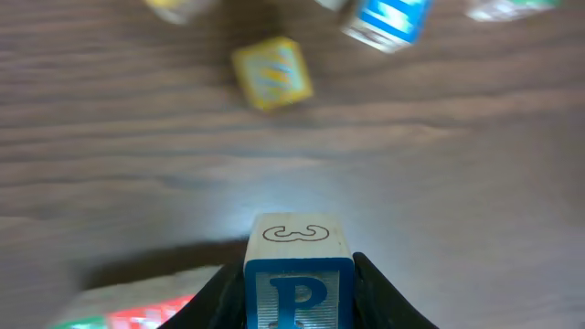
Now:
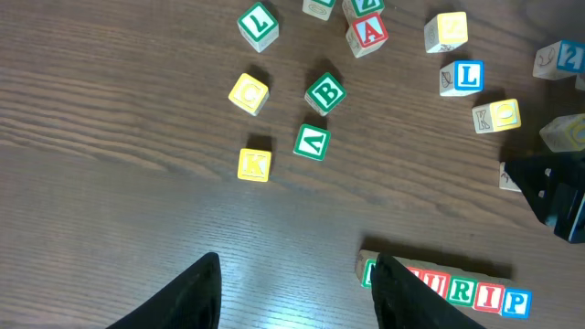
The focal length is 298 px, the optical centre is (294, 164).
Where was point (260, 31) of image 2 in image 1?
out of view
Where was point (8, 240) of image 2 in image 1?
out of view
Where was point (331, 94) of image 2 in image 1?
out of view
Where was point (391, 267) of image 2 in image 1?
on the gripper
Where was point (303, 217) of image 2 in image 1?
out of view
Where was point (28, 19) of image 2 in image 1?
out of view
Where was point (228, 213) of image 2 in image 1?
out of view
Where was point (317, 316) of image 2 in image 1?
out of view
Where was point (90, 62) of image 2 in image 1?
out of view
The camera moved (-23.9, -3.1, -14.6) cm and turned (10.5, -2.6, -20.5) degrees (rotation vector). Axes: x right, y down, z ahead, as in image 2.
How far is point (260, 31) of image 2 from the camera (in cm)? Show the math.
Same point in image 1: out of view, so can't triangulate
Estimated depth ≈ 29.0 cm
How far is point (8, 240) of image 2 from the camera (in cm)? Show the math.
Same point in image 1: out of view, so can't triangulate
Estimated depth ≈ 31.7 cm
